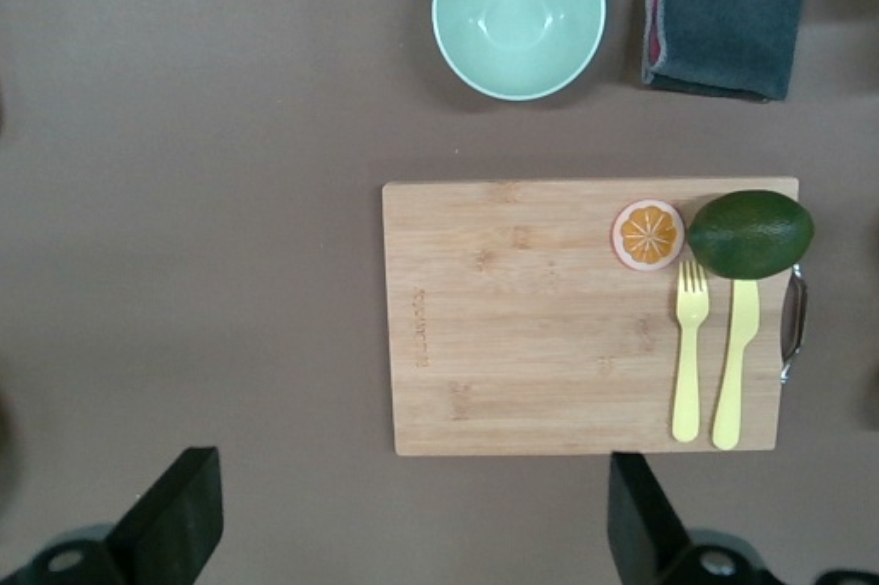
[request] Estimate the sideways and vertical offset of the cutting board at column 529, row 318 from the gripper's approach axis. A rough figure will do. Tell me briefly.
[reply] Go 68 millimetres right and 58 millimetres down.
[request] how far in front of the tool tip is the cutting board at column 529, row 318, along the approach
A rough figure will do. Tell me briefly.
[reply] Something like 376 millimetres.
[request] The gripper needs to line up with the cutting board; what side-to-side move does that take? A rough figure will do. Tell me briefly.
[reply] For the cutting board: 68 millimetres right.
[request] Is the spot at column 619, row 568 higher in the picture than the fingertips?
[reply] No.
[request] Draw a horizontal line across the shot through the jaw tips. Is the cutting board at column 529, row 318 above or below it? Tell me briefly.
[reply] In the shot, the cutting board at column 529, row 318 is above the jaw tips.
